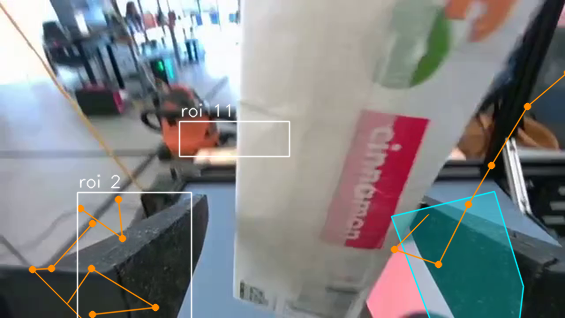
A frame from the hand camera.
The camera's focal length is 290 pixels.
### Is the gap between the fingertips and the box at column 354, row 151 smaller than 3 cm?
Nope.

